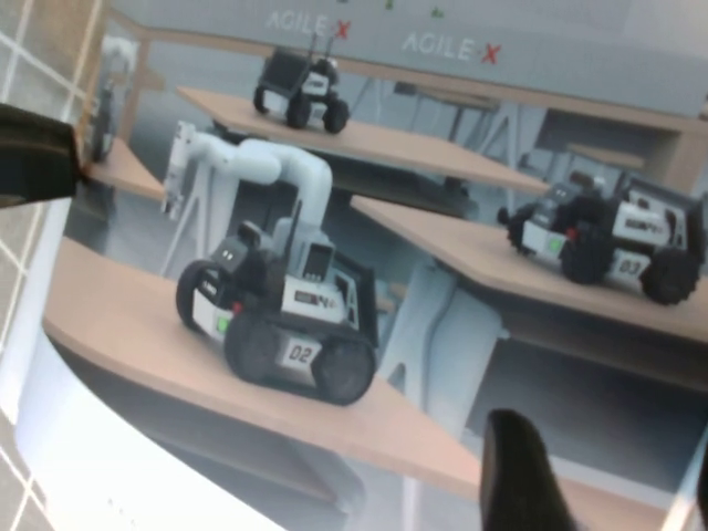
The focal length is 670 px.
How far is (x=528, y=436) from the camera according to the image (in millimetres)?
103

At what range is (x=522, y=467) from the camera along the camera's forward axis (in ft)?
0.31

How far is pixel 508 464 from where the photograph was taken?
9.5 cm

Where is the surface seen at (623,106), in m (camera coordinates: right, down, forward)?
(0.051, -0.032, 0.126)

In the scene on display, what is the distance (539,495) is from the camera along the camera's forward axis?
0.09 m

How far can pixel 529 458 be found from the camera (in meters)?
0.10

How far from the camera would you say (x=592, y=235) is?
0.13 m

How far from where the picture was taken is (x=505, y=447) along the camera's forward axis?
0.10m

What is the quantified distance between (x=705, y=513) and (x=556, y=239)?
2.17 inches

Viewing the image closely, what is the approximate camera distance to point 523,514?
82 mm

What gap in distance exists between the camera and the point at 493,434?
0.342 ft

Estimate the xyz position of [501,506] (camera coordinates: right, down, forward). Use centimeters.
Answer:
(1.9, 2.8, 8.4)

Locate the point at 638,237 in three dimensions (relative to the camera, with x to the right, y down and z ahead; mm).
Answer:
(53, -8, 126)
